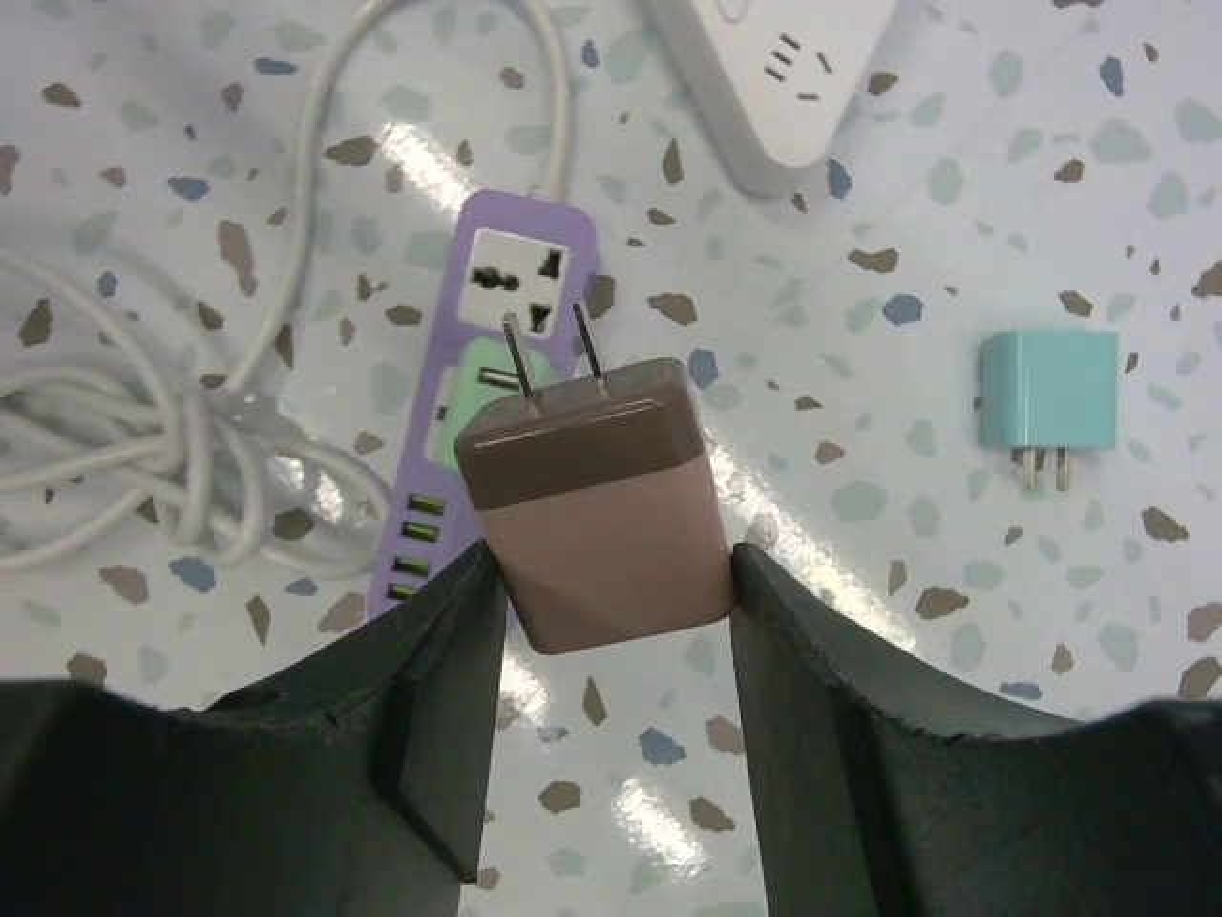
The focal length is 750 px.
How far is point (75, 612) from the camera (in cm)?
28.5
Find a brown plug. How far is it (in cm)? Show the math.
Location: (587, 476)
Edge pixels: (473, 500), (702, 451)
Size in pixels = √((702 - 473)² + (500 - 451)²) = 234 px
Actual size ≈ 3.9 cm
Depth = focal length · actual size / size in pixels = 750 · 3.9 / 234 = 12.5 cm
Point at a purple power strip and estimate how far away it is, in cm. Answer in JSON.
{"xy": [527, 218], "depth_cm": 26.1}
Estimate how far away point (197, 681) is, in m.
0.284
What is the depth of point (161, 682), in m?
0.284
